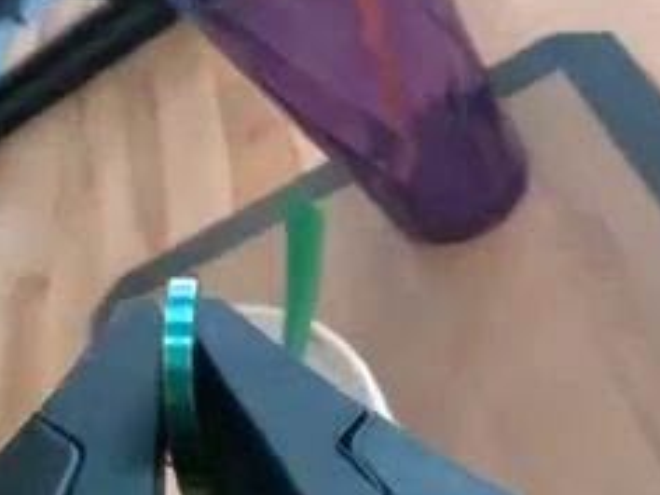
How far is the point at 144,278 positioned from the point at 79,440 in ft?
1.439

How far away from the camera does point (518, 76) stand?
448mm

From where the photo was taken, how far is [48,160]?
64.5 cm

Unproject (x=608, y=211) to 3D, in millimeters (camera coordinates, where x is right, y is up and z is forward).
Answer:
(101, 15, 378)

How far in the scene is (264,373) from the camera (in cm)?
8.6

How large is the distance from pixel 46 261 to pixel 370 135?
29.0 centimetres

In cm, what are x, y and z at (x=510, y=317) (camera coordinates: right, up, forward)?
(6.4, -2.6, 37.1)

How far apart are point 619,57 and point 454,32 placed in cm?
10.7

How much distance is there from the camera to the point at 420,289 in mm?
400

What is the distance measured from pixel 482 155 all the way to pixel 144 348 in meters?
0.302

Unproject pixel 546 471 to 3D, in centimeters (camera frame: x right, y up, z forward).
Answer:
(6.7, -7.3, 32.7)

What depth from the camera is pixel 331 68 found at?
1.061 ft

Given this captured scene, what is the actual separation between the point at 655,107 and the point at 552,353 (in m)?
0.115

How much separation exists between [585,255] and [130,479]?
0.324 m

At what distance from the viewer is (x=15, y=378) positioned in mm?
503

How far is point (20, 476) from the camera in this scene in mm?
62

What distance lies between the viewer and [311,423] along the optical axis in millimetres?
76

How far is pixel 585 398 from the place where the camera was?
33.7cm
